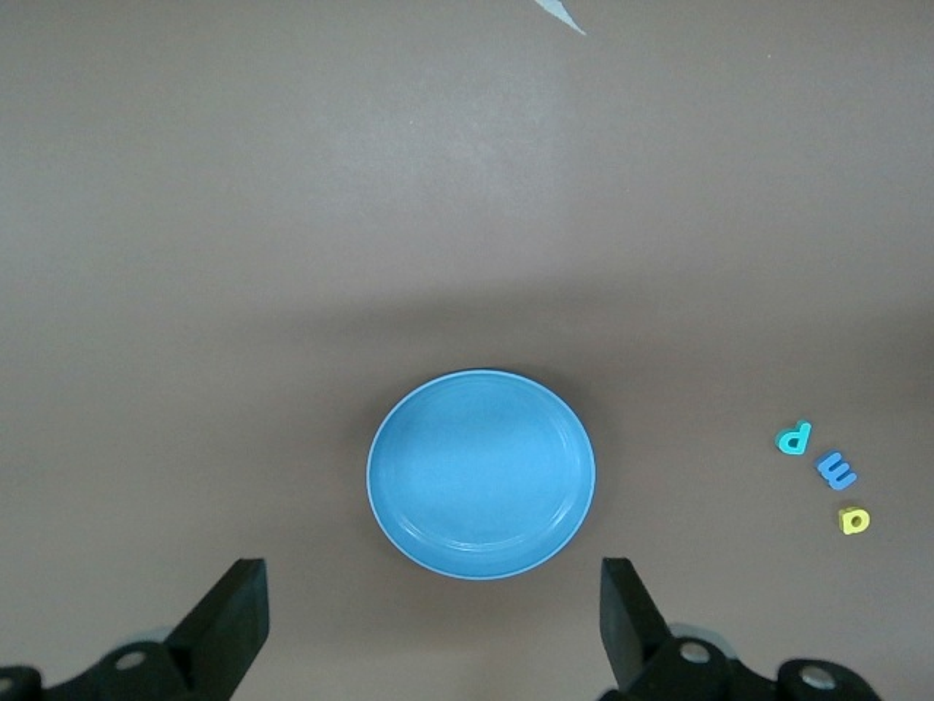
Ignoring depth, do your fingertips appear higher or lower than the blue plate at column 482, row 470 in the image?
lower
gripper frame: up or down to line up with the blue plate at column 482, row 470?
down
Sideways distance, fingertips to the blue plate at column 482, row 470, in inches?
right by 0.8 in
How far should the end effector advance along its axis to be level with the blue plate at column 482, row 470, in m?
about 0.339 m
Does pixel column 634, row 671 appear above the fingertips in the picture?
no
